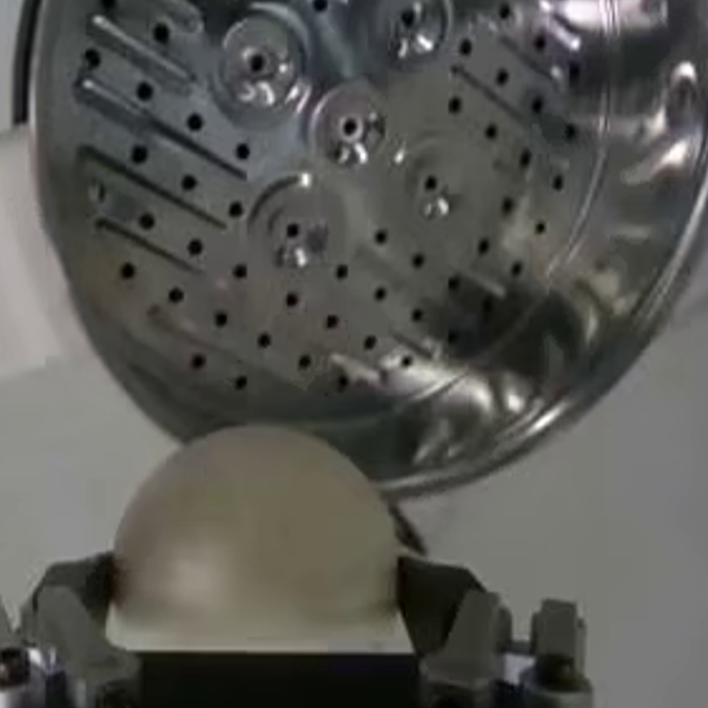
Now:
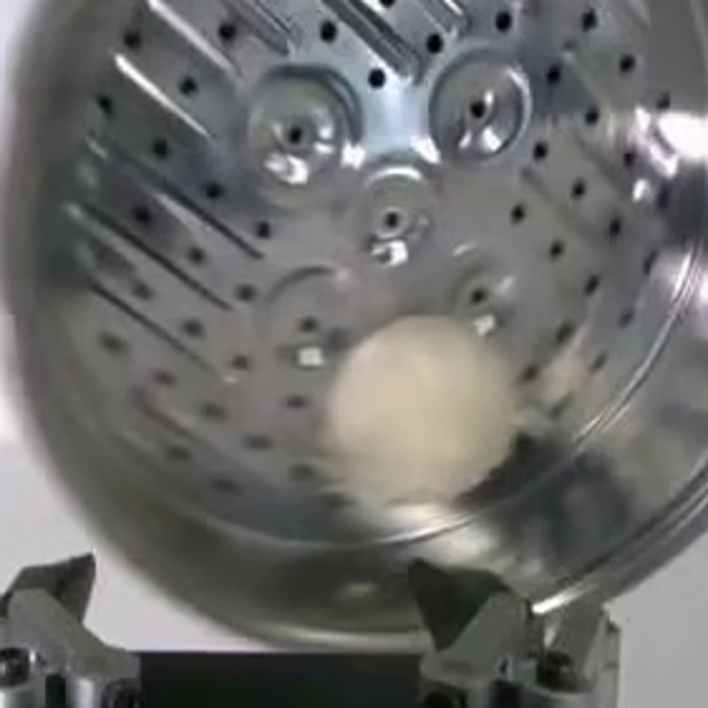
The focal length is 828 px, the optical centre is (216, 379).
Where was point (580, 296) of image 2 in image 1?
[517, 169]
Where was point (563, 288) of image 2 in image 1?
[501, 165]
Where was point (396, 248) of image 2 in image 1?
[357, 150]
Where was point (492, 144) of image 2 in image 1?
[425, 48]
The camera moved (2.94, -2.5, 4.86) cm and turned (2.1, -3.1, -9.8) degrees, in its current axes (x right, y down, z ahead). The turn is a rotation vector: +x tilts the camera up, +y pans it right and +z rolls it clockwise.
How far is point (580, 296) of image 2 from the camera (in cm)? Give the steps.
Match in image 1: (517, 169)
Lens distortion: small
Without the rotation = (517, 169) rotated by (-2.1, 3.1, 9.8) degrees = (596, 255)
Shift in y = 255 − 296 = -41 px
Pixels from centre = 255 − 379 = -124 px
Depth = (focal length × move down − pixels from centre × move ahead) / shift = (828 × (-2.5) − (-124) × 4.86) / (-41) = (-2070 − (-602.64)) / (-41) = -1467.36 / (-41) = 35.8 cm
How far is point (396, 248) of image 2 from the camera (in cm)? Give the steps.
Match in image 1: (357, 150)
Lens distortion: small
Without the rotation = (357, 150) rotated by (-2.1, 3.1, 9.8) degrees = (437, 211)
Shift in x = 437 − 396 = 41 px
Pixels from centre = 437 − 216 = 221 px
Depth = (focal length × move right − pixels from centre × move ahead) / shift = (828 × 2.94 − 221 × 4.86) / 41 = (2434.32 − 1074.06) / 41 = 1360.26 / 41 = 33.2 cm
